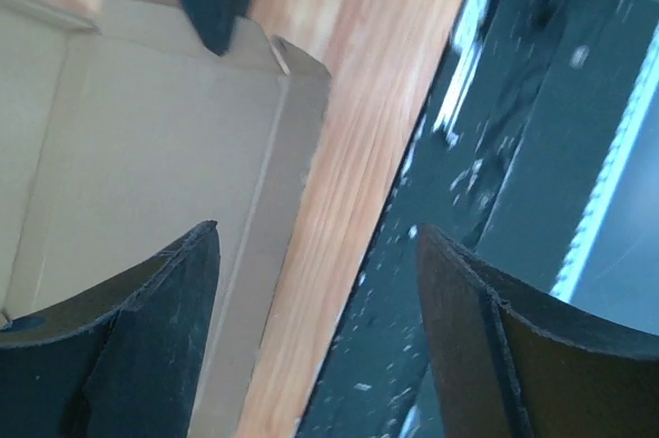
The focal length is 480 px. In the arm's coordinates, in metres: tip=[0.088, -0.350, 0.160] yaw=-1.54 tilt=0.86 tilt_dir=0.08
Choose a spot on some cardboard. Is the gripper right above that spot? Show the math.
Cardboard: at (55, 132)
Where the gripper would land: (332, 195)
Offset right in the image ≈ -0.177 m
Offset up in the image ≈ 0.037 m
Image right, in the arm's axes = (cos(yaw), sin(yaw)) = (cos(-1.54), sin(-1.54)) = (0.031, -1.000)
Image up, in the arm's axes = (-sin(yaw), cos(yaw)) = (1.000, 0.031)
Move = offset right · image right + offset up · image up = -0.177 · (0.031, -1.000) + 0.037 · (1.000, 0.031) = (0.032, 0.178) m
New position = tip + move = (0.088, -0.350) + (0.032, 0.178) = (0.120, -0.172) m
Distance to move = √(0.032² + 0.178²) = 0.181 m
Lined up (within 0.02 m)? 0.181 ≥ 0.02, so no
